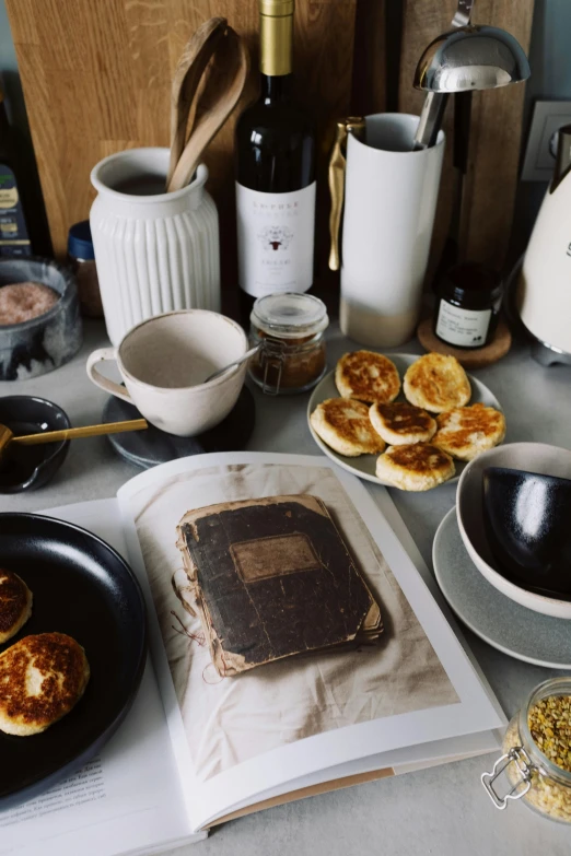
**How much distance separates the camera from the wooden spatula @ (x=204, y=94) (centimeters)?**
94.4

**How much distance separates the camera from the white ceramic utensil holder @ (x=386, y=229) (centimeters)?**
95.4

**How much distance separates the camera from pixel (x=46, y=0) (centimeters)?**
92.7

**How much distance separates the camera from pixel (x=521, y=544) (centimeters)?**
80.7

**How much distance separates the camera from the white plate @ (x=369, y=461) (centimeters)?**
89.9

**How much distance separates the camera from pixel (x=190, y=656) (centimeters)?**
76.8

